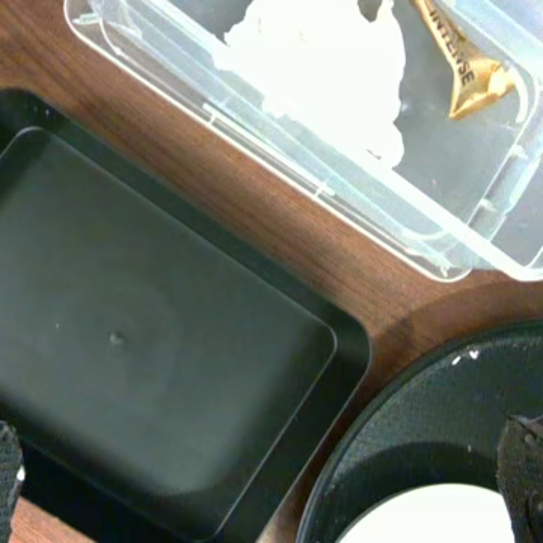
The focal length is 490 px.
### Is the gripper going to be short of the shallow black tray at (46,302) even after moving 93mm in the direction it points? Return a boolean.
True

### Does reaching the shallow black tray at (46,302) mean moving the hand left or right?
Left.

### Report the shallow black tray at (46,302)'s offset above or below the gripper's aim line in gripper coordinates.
Down: 79mm.

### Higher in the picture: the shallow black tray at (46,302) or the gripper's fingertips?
The shallow black tray at (46,302).

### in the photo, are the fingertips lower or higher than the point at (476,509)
Higher.

